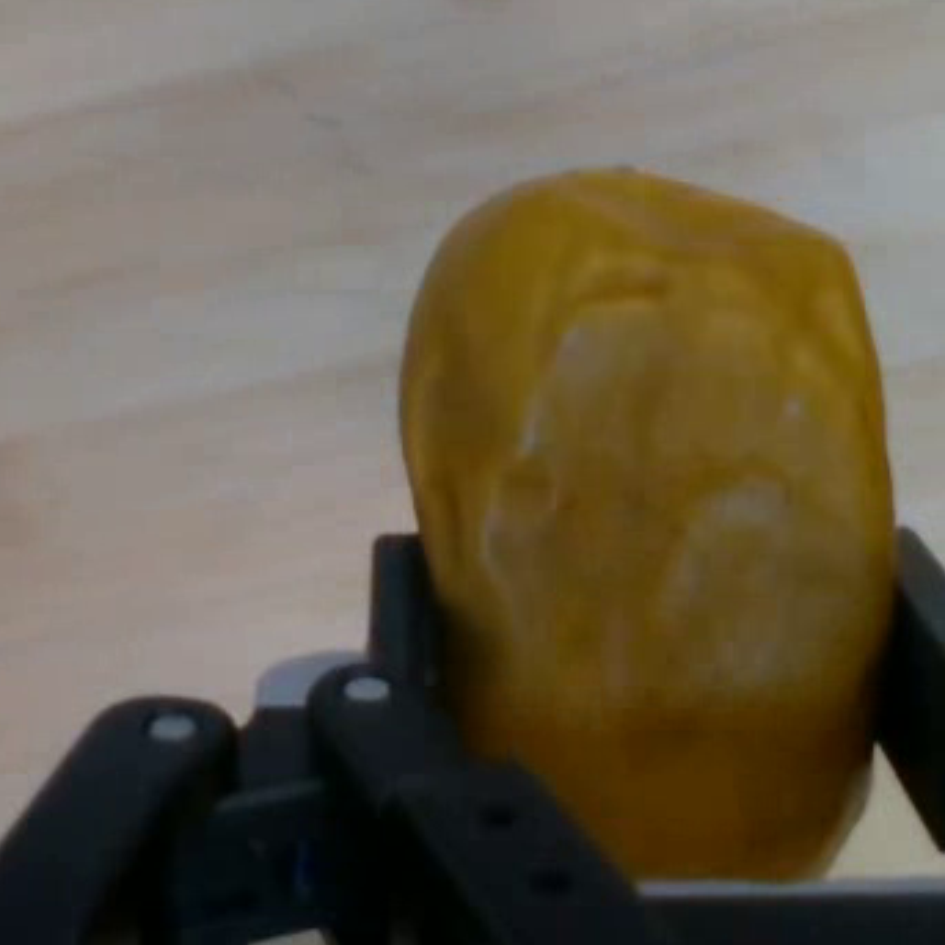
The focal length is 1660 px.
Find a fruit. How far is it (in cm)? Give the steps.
Position in the image: (646, 436)
Edge pixels: (422, 536), (890, 515)
Size in the image = sqrt((890 - 422)^2 + (536 - 515)^2) = 468 px
True size ≈ 4.4 cm
Depth = focal length * true size / size in the image = 1660 * 4.4 / 468 = 15.6 cm
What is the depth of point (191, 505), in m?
0.365
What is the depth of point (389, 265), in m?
0.365
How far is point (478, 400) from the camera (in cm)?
15.9
